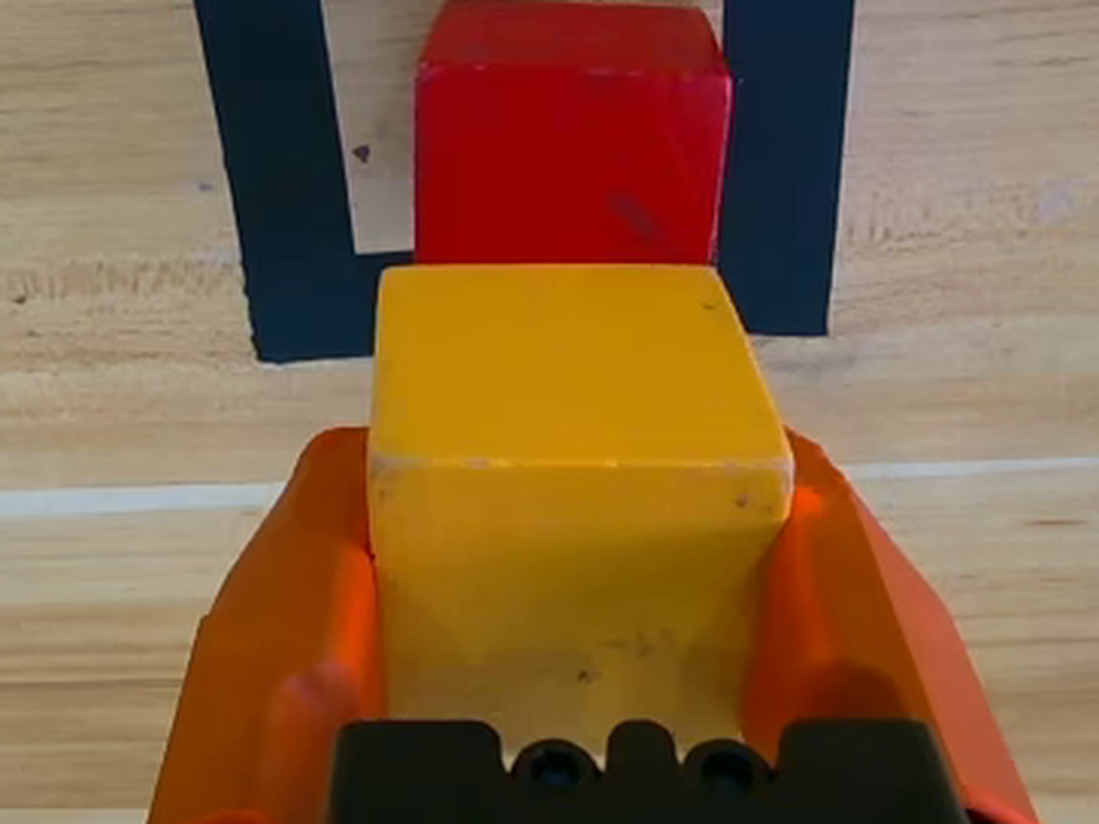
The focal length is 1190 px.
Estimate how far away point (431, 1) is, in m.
0.18
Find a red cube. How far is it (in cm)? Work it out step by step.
Location: (567, 134)
Opposite edges: (416, 130), (731, 130)
Apparent size = 731 − 416 = 315 px
Actual size ≈ 4.0 cm
Depth = focal length × actual size / apparent size = 1190 × 4.0 / 315 = 15.1 cm
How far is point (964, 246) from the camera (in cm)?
20.0
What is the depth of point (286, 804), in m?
0.09
